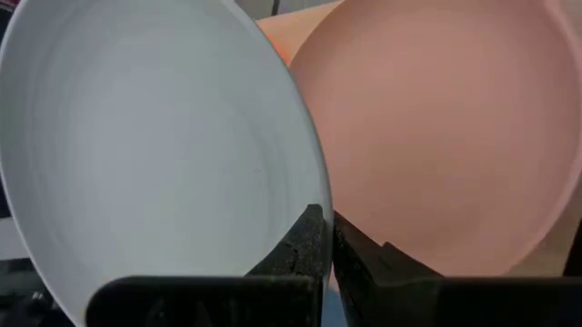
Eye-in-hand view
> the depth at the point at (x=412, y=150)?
19.4cm
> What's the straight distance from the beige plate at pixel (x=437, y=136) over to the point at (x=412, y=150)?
1.8cm
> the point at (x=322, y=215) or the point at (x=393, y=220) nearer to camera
The point at (x=322, y=215)
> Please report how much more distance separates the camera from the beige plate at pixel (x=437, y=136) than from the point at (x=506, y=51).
3.2cm
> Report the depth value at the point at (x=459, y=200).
17.0cm
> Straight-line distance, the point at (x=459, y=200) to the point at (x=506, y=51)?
8.2cm
